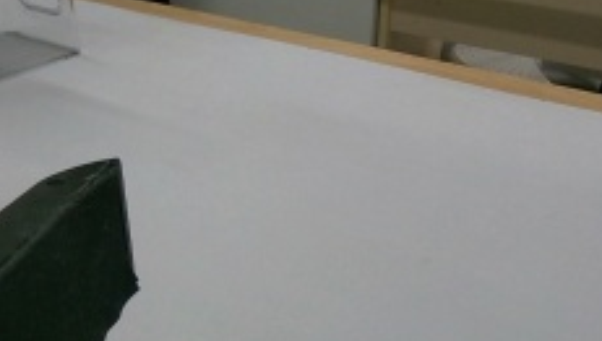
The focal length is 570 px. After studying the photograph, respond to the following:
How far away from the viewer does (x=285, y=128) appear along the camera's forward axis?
36.1 cm

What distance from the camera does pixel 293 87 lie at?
0.420m

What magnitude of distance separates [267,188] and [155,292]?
0.088 metres

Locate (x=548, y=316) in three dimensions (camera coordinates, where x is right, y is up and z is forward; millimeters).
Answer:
(98, -58, 221)

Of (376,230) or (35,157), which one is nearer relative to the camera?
(376,230)

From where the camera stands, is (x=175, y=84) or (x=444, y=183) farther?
(x=175, y=84)

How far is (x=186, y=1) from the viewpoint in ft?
6.117

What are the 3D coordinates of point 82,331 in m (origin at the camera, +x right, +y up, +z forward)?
(-0.030, -0.022, 0.081)

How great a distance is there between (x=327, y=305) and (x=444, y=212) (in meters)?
0.090

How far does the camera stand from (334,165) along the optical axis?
321mm

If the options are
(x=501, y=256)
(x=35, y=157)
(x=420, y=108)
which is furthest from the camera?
(x=420, y=108)

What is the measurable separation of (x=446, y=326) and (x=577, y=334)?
5.0 cm

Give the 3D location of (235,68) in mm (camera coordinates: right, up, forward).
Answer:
(-51, 80, 449)

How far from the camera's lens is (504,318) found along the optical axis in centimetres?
22.0

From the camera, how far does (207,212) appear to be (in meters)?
0.281

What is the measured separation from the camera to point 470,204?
0.289 meters

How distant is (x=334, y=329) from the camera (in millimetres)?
217

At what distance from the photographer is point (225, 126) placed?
0.362m

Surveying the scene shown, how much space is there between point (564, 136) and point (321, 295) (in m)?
0.215

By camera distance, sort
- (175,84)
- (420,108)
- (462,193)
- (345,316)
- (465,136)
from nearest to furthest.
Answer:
(345,316) → (462,193) → (465,136) → (420,108) → (175,84)

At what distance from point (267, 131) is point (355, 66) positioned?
13.5 centimetres

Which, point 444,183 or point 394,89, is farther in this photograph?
point 394,89

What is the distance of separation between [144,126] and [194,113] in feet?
0.113
